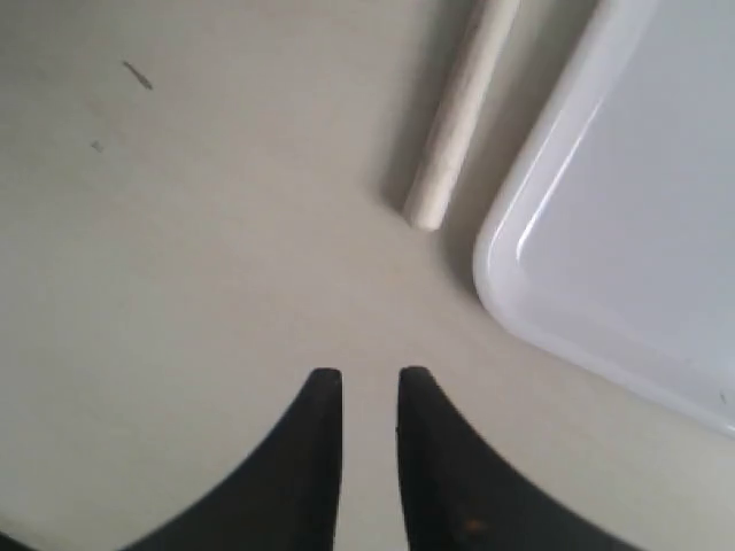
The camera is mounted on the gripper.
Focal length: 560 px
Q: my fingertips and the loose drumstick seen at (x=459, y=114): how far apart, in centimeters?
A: 12.2
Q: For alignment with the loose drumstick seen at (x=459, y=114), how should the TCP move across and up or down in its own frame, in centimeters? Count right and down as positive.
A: 3.3, -4.9
